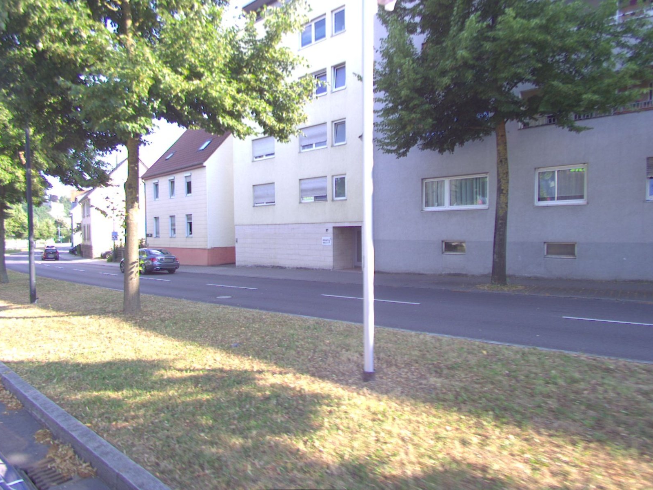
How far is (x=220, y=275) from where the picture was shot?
21914 millimetres

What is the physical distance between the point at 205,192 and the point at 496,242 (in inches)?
744

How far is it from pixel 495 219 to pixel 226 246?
1850cm

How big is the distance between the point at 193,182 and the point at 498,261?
20760 mm

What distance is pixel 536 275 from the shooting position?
14.9 metres

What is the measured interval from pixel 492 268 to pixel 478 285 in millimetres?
2204

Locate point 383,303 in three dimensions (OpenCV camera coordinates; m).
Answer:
(1.43, 1.43, 10.35)

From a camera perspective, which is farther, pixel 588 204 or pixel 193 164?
pixel 193 164

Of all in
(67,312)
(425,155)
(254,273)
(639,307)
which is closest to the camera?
(67,312)

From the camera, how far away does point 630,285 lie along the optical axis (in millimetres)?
12648

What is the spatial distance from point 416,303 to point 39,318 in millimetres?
8407

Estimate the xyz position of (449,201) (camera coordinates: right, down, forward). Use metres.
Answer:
(4.99, -1.73, 16.89)

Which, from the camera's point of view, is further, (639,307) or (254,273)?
(254,273)

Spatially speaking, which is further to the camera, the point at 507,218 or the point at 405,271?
the point at 405,271

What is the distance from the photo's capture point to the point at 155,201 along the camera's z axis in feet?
105

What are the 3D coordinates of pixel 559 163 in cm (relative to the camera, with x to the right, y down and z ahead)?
(797, -272, 1440)

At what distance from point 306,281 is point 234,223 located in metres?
13.3

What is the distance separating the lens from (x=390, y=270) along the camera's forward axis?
1849 centimetres

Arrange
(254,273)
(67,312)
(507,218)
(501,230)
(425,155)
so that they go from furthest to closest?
1. (254,273)
2. (425,155)
3. (501,230)
4. (507,218)
5. (67,312)

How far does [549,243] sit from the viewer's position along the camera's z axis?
48.5 ft

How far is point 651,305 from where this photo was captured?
9.89 m

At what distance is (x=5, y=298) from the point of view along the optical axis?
11.5 meters

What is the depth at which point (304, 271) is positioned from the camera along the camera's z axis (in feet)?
70.2
